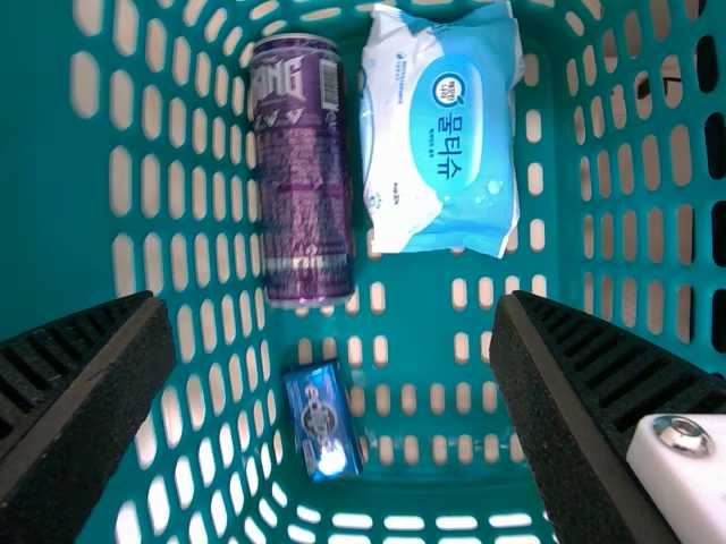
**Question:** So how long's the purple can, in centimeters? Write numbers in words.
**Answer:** fifteen centimetres

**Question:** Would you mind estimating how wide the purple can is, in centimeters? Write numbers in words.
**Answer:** five centimetres

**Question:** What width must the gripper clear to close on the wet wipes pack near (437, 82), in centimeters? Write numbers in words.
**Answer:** nine centimetres

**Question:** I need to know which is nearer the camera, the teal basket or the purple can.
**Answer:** the teal basket

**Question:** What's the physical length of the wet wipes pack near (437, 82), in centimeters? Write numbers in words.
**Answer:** thirteen centimetres

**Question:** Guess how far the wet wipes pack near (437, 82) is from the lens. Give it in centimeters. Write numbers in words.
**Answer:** twenty-six centimetres

